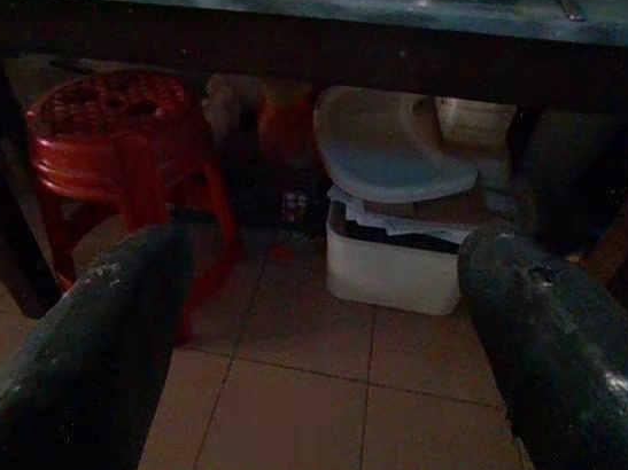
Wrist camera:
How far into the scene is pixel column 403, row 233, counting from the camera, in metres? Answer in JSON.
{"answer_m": 0.840}

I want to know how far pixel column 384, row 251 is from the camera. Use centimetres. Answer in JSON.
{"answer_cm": 87.0}

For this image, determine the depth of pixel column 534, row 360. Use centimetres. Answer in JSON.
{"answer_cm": 7.5}

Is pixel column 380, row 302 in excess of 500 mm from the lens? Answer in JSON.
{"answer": true}

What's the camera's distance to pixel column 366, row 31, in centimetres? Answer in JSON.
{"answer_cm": 42.8}

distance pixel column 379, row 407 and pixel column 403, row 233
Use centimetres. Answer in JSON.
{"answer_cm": 31.3}

